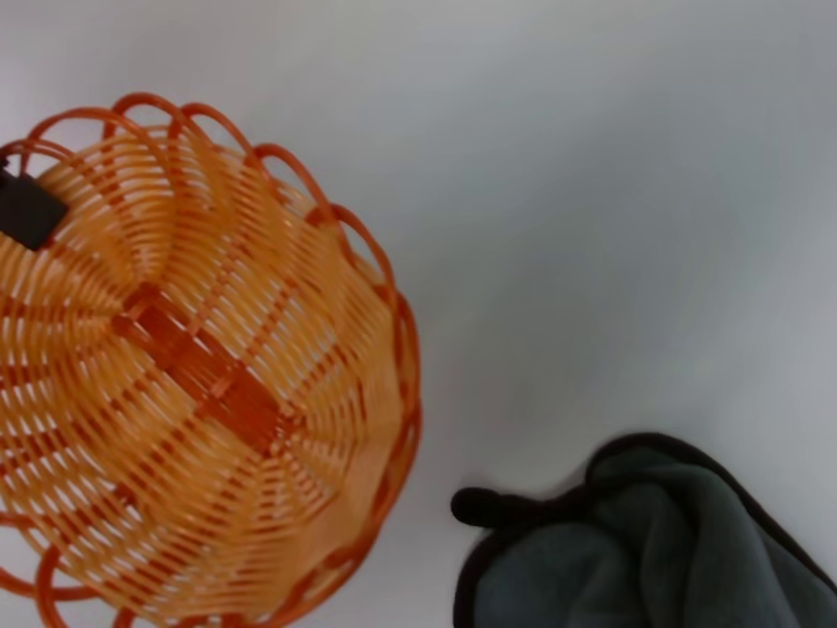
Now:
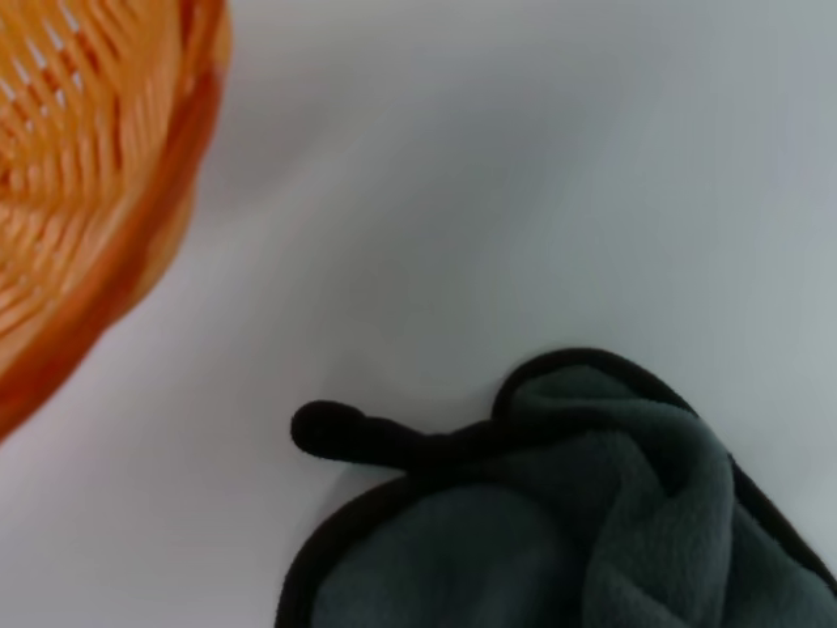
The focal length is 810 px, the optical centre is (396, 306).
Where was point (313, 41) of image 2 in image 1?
[444, 257]
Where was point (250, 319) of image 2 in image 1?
[422, 446]
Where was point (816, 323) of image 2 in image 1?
[826, 417]
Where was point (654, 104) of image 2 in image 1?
[686, 271]
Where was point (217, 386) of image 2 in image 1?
[405, 492]
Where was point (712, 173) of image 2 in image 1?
[735, 316]
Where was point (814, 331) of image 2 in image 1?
[825, 423]
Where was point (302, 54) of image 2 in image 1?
[438, 266]
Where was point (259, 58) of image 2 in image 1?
[411, 273]
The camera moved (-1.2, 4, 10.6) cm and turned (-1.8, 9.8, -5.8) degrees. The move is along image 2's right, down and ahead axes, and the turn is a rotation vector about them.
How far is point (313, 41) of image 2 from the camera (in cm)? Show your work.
Match in image 1: (444, 257)
Lens distortion: small
Corrected for the turn = (444, 257) rotated by (1.8, -9.8, 5.8) degrees = (311, 229)
Disparity in y = 229 - 41 = 188 px
Pixels from centre = 229 - 306 = -77 px
Depth = (focal length × move down - pixels from centre × move ahead) / disparity = (810 × 4 - (-77) × 10.6) / 188 = (3240 - (-816.2)) / 188 = 4056.2 / 188 = 21.6 cm
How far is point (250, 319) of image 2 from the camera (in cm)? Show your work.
Match in image 1: (422, 446)
Lens distortion: small
Corrected for the turn = (422, 446) rotated by (1.8, -9.8, 5.8) degrees = (270, 416)
Disparity in y = 416 - 319 = 97 px
Pixels from centre = 416 - 306 = 110 px
Depth = (focal length × move down - pixels from centre × move ahead) / disparity = (810 × 4 - 110 × 10.6) / 97 = (3240 - 1166) / 97 = 2074 / 97 = 21.4 cm
